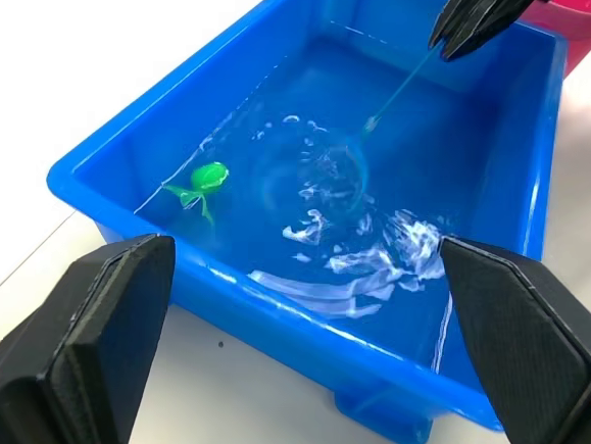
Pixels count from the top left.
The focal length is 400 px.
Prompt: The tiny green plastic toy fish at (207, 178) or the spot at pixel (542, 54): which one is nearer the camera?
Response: The tiny green plastic toy fish at (207, 178).

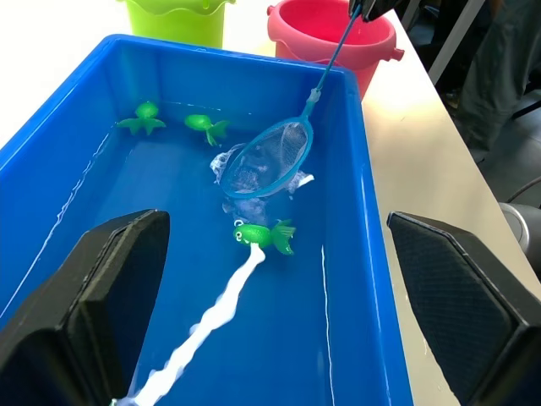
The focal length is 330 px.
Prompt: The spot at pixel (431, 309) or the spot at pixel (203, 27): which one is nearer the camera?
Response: The spot at pixel (431, 309).

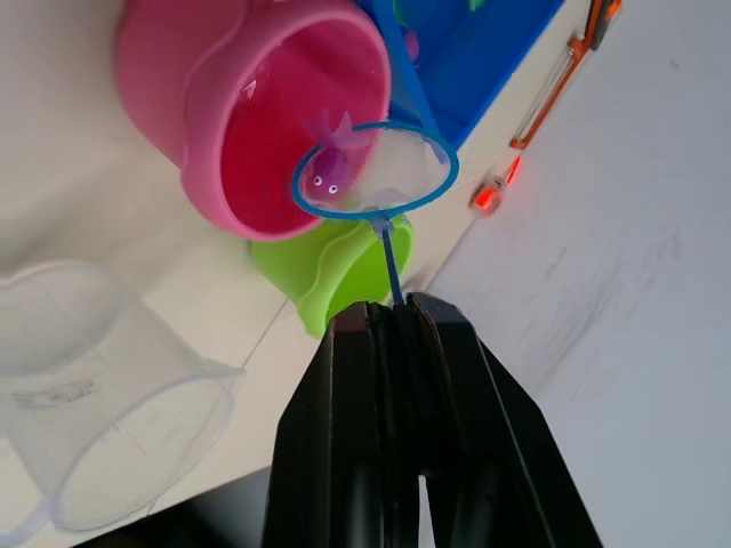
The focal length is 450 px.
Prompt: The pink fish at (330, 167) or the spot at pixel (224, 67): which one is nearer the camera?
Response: The spot at pixel (224, 67).

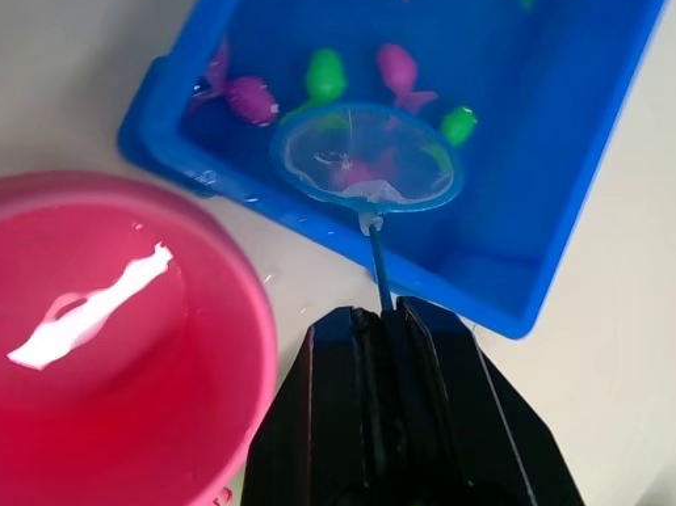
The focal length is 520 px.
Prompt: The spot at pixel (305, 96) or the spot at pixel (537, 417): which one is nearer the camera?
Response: The spot at pixel (537, 417).

